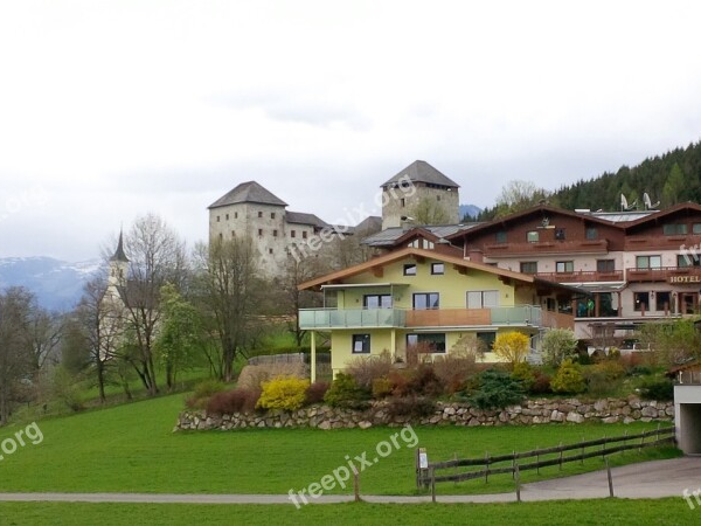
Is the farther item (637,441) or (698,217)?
(698,217)

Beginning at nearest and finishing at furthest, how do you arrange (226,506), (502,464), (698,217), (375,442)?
(226,506)
(502,464)
(375,442)
(698,217)

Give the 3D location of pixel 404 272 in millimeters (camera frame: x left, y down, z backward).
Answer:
(-2536, 464, -55611)

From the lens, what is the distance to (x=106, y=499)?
30379 mm

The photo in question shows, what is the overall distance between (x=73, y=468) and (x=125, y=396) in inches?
1394

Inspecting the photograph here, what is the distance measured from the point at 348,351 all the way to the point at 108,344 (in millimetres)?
26363

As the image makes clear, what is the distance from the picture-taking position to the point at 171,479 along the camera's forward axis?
3517 centimetres

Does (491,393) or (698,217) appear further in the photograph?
(698,217)

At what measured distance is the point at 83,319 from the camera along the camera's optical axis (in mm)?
77508

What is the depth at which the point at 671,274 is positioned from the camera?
66.6 meters

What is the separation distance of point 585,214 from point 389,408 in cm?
2958

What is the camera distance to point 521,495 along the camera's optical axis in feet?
86.7

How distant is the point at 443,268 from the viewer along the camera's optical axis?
54.9 meters

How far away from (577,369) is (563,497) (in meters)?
19.9

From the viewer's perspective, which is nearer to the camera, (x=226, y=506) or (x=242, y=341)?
(x=226, y=506)

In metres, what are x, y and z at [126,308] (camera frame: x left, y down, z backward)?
(14.20, 2.86, -76.12)

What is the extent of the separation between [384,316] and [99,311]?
2900 centimetres

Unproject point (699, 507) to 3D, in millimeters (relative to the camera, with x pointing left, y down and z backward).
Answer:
(-6573, 4615, -22330)

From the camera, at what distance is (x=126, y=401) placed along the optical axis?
72.9m

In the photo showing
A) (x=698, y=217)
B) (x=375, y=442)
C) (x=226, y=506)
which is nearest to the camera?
(x=226, y=506)

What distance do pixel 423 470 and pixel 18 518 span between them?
943cm

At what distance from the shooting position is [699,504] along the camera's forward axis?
74.5ft

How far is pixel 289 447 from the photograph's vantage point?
138 ft
